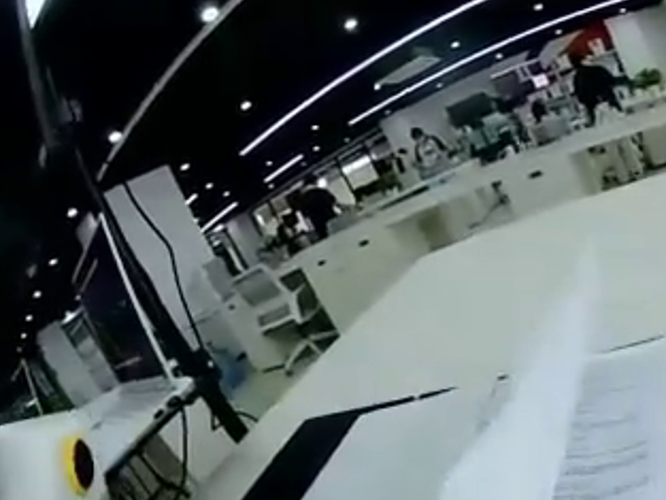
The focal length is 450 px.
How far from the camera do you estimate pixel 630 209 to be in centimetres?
68.6

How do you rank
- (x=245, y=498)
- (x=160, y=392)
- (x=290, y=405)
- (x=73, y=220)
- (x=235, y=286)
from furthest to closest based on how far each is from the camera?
(x=73, y=220) → (x=235, y=286) → (x=290, y=405) → (x=160, y=392) → (x=245, y=498)

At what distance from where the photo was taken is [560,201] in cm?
211.7

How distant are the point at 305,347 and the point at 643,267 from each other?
3074 mm

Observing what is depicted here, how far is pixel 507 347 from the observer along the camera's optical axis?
458mm

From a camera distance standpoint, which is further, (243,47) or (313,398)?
(243,47)

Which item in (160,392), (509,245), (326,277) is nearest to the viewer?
(160,392)

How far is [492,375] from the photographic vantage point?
1.373ft

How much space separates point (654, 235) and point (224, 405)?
2.384ft

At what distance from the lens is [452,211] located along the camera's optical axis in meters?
3.533

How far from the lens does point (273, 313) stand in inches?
133.81

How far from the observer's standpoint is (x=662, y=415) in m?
0.219

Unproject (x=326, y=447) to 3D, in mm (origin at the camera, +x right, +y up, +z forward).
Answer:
(-13, -218, 469)

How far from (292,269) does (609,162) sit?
323.6 centimetres

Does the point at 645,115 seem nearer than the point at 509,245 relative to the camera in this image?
No

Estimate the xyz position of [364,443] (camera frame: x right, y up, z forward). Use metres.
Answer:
(0.028, -0.196, 0.427)

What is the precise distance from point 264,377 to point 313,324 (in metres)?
0.618

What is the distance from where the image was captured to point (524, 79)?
456.8cm

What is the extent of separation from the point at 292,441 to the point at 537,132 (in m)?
4.120

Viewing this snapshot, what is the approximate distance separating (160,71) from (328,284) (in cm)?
227.2

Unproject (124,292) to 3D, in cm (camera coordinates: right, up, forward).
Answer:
(-27.6, -4.2, 54.6)

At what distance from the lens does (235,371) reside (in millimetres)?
3797
